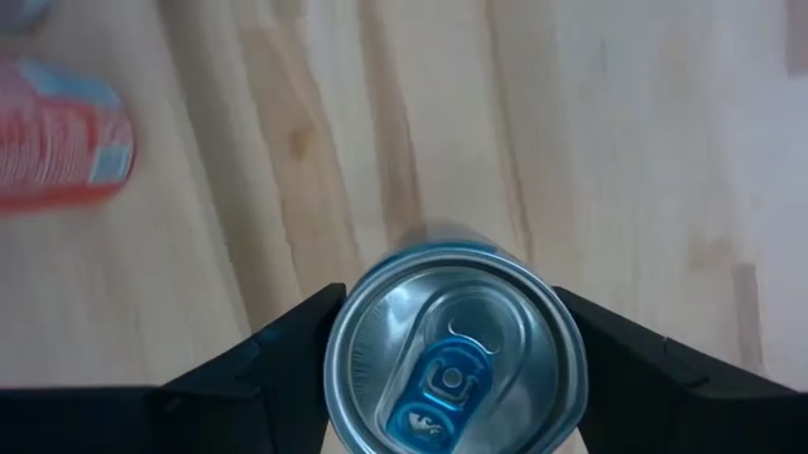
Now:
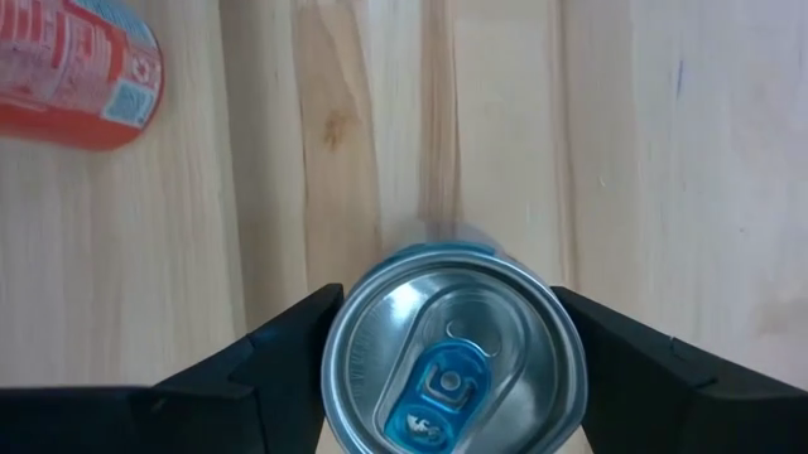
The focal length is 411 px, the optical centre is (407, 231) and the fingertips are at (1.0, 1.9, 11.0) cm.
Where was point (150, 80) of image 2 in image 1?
[123, 137]
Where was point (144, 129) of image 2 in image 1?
[127, 179]
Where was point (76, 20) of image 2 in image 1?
[51, 113]
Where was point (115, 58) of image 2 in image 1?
[90, 133]
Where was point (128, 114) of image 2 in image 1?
[110, 174]
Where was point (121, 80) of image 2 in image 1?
[99, 148]
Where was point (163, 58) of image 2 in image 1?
[129, 114]
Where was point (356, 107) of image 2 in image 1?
[312, 119]
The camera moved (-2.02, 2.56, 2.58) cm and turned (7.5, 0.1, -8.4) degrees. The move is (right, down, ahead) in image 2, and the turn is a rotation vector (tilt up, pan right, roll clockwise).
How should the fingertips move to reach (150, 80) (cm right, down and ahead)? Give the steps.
Same point in image 1: (123, 137)
Lens distortion: small
Corrected for the turn = (123, 137) rotated by (-7.5, -0.1, 8.4) degrees = (142, 153)
Parallax in y = 153 - 80 = 73 px
Pixels from centre = 153 - 231 = -78 px
Depth = (focal length · move down - pixels from centre · move ahead) / parallax = (411 · 2.56 - (-78) · 2.58) / 73 = (1052.16 - (-201.24)) / 73 = 1253.4 / 73 = 17.2 cm
Right of the camera ≈ -10.9 cm
Down from the camera ≈ -6.4 cm
From the fingertips = (right, down, depth) - fingertips = (-10.9, -6.4, 17.2) - (1.0, 1.9, 11.0) = (-11.9, -8.3, 6.2) cm
If I closed now, would that point be between the fingertips? no
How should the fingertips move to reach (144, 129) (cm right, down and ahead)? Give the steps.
Same point in image 1: (127, 179)
Lens distortion: small
Corrected for the turn = (127, 179) rotated by (-7.5, -0.1, 8.4) degrees = (137, 193)
Parallax in y = 193 - 129 = 64 px
Pixels from centre = 193 - 231 = -38 px
Depth = (focal length · move down - pixels from centre · move ahead) / parallax = (411 · 2.56 - (-38) · 2.58) / 64 = (1052.16 - (-98.04)) / 64 = 1150.2 / 64 = 18.0 cm
Right of the camera ≈ -11.7 cm
Down from the camera ≈ -4.5 cm
From the fingertips = (right, down, depth) - fingertips = (-11.7, -4.5, 18.0) - (1.0, 1.9, 11.0) = (-12.7, -6.4, 7.0) cm
If I closed now, would that point be between the fingertips? no
